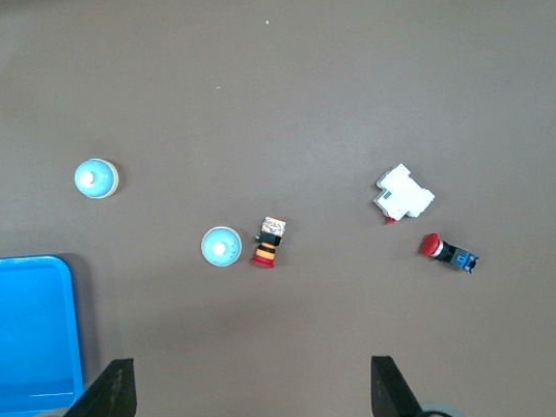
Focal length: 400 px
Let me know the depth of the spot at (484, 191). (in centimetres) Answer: 63.5cm
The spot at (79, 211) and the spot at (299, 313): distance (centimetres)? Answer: 39.8cm
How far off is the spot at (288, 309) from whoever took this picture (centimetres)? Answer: 65.1cm
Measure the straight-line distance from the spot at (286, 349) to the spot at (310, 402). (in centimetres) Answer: 10.0cm
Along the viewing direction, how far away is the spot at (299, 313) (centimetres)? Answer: 65.1cm
